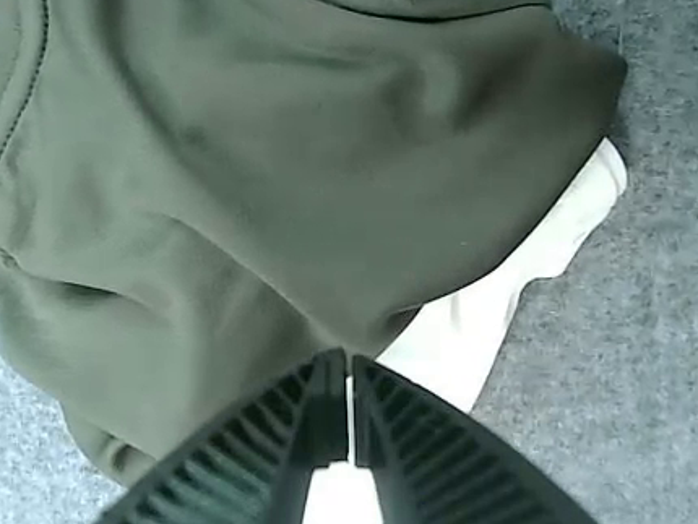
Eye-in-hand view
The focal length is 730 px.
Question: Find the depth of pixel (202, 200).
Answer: Roughly 0.189m from the viewpoint.

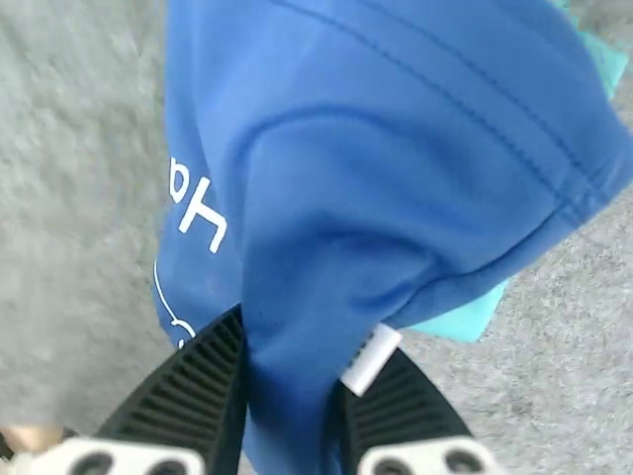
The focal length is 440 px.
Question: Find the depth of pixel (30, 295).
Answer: Roughly 0.229m from the viewpoint.

